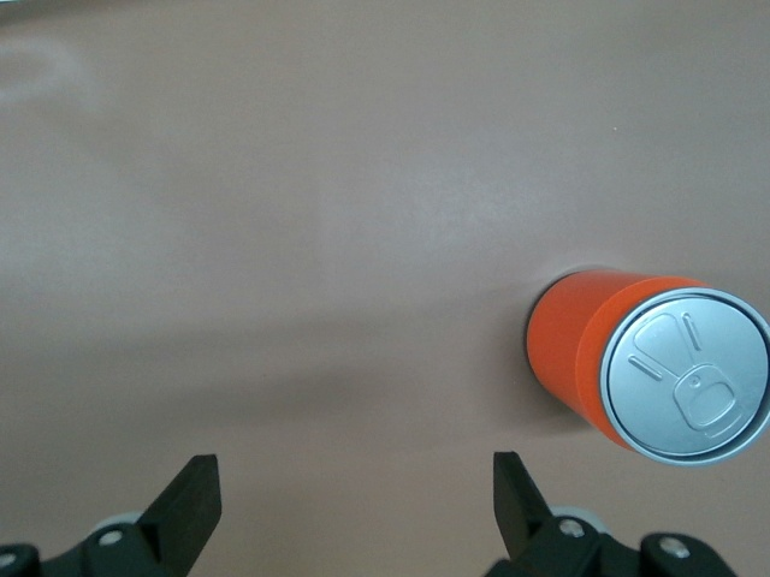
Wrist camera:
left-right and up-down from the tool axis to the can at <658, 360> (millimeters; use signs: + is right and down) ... [+256, +32]
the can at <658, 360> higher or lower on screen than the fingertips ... higher
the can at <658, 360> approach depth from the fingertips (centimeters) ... 24.6
